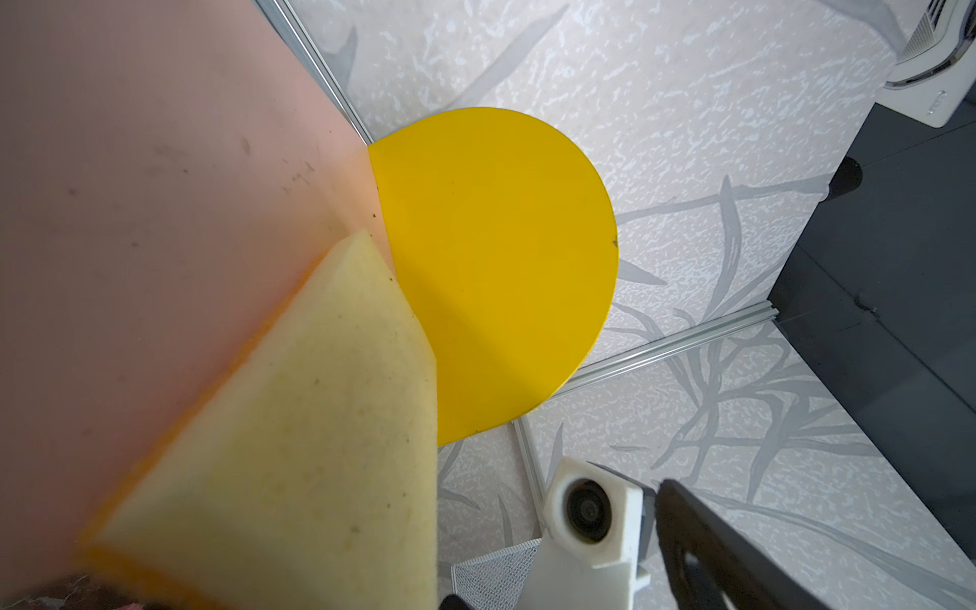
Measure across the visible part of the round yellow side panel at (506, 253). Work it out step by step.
Physical size ≈ 18.5 cm
Opposite edges: (470, 108), (544, 401)
Size in the image = √((544 − 470)² + (401 − 108)²) = 302 px
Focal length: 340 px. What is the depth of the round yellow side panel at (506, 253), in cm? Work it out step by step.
Depth = focal length × physical size / size in the image = 340 × 18.5 / 302 = 20.8 cm
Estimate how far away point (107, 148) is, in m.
0.08
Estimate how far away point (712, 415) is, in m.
0.68
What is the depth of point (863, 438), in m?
0.59
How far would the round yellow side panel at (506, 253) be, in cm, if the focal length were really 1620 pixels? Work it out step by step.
Depth = focal length × physical size / size in the image = 1620 × 18.5 / 302 = 99.2 cm
